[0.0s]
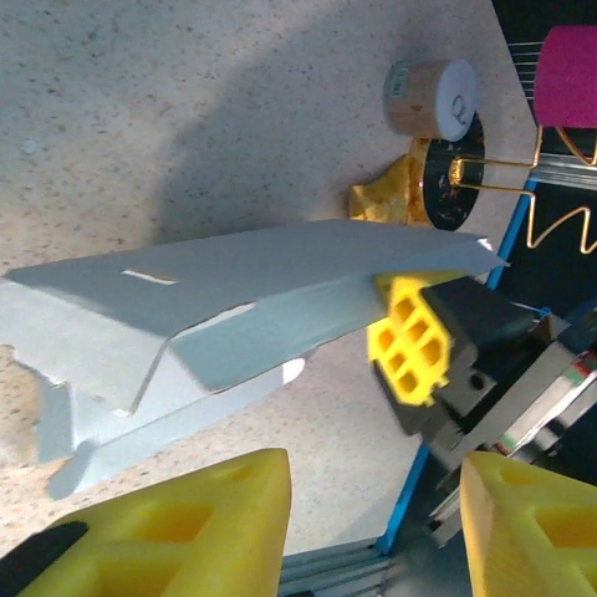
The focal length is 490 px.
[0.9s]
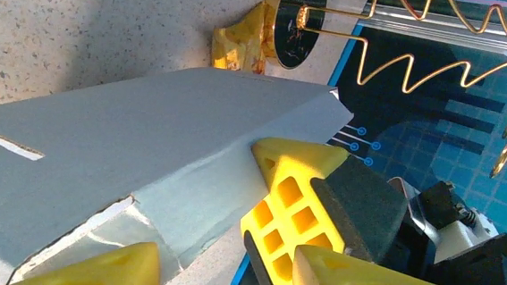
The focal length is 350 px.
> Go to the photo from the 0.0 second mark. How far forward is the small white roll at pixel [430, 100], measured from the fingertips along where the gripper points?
Looks like 16.3 inches.
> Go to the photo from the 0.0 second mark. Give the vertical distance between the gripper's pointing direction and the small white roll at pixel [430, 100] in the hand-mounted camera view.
Around 1.3 inches up, I think.
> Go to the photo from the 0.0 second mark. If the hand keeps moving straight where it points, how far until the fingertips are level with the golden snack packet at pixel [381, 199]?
15.4 inches ahead.
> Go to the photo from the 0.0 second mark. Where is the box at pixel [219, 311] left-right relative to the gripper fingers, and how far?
2.0 inches to the left, roughly.
